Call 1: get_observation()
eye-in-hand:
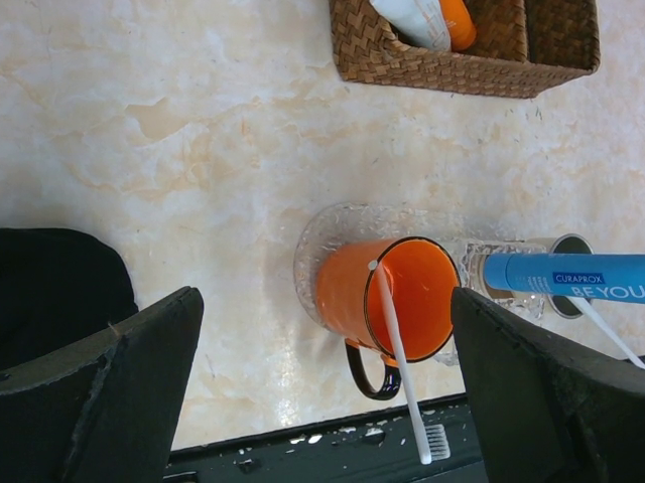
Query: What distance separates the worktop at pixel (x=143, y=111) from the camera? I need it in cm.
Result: 31.2 centimetres
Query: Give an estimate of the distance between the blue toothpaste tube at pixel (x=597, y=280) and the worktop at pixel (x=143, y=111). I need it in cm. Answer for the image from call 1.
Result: 32.6 centimetres
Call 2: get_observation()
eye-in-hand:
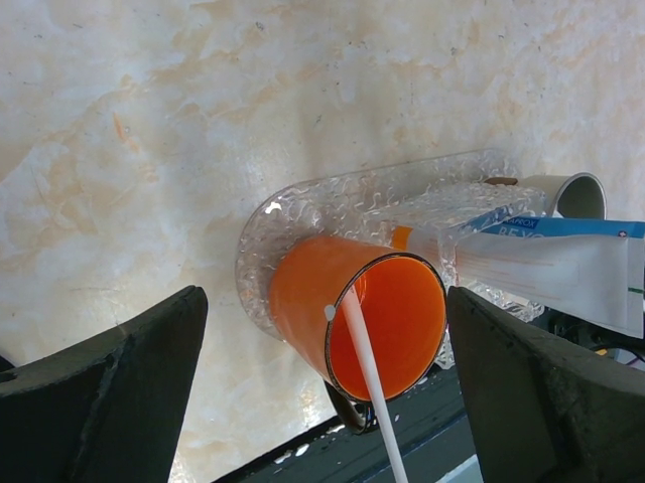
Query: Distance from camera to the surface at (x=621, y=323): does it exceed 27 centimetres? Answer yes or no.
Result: No
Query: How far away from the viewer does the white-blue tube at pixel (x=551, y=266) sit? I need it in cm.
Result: 22.8 centimetres
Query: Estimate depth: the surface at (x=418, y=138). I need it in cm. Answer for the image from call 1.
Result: 42.7 centimetres
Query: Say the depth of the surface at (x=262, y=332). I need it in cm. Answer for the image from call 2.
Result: 30.6 centimetres
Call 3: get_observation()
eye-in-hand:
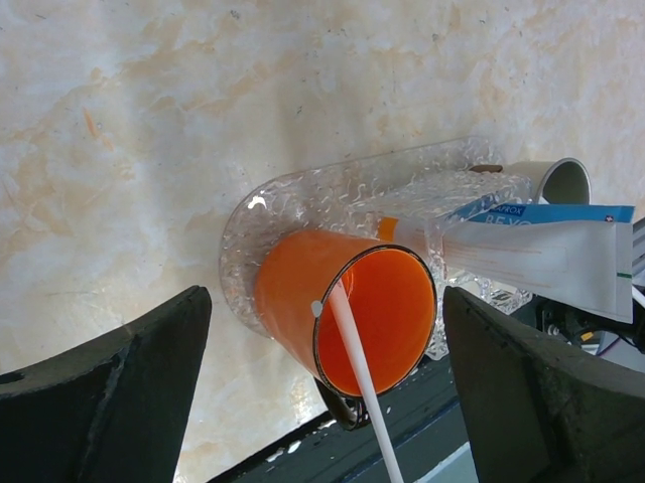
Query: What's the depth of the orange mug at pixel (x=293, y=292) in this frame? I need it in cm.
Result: 24.0 centimetres
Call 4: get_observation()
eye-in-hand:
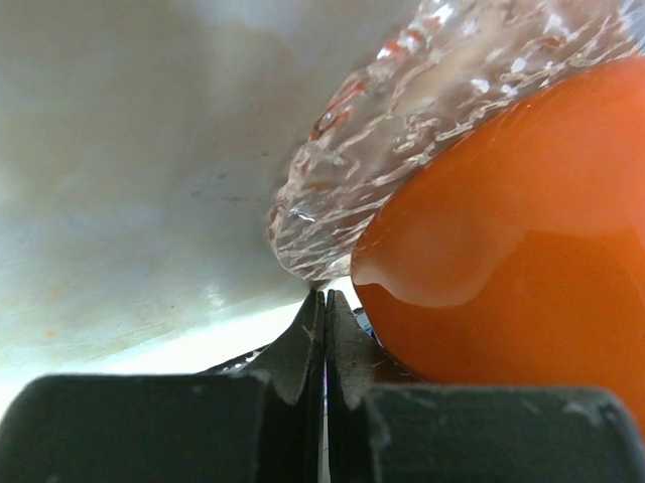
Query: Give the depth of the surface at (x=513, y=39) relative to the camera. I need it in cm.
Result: 6.8 centimetres
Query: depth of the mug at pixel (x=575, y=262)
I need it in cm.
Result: 7.1 centimetres
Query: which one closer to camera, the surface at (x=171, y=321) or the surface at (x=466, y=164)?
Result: The surface at (x=466, y=164)
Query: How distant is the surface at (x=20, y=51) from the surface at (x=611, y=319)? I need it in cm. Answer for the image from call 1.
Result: 68.5 centimetres
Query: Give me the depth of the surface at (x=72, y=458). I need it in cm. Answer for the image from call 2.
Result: 7.1 centimetres
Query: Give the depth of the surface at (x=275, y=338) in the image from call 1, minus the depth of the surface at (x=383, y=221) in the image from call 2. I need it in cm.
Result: 4.7 centimetres
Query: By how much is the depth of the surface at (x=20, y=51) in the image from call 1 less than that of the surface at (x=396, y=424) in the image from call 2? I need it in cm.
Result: 11.0 centimetres
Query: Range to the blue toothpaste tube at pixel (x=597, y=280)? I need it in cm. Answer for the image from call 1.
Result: 27.1 centimetres
